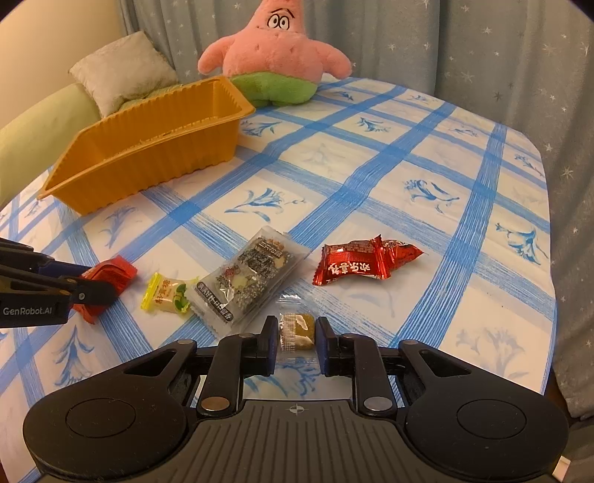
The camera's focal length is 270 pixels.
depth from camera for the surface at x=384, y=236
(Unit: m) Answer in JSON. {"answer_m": 0.22}
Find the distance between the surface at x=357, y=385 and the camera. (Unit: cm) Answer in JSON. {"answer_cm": 7}
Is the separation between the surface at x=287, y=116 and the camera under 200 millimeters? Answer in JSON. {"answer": false}
